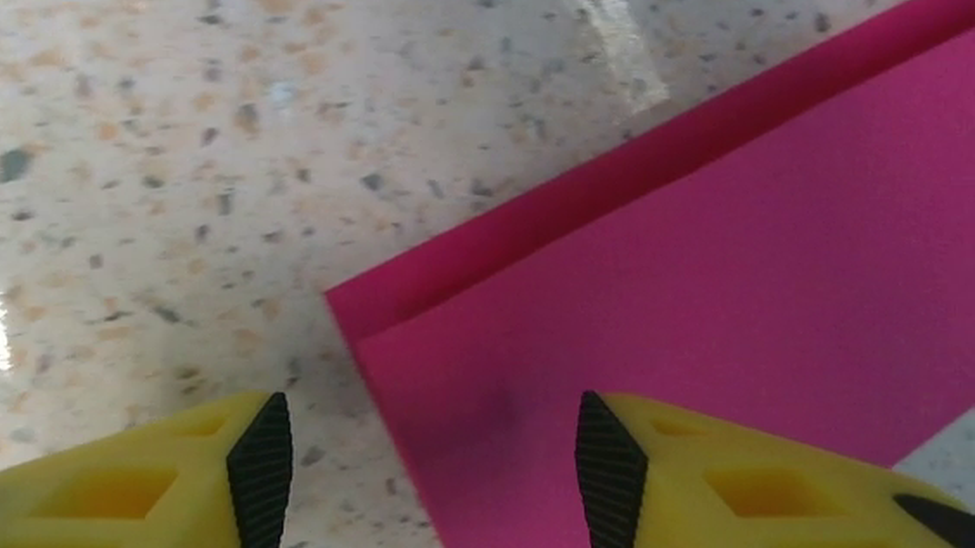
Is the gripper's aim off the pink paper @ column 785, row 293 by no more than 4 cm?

nope

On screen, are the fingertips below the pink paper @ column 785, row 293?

yep

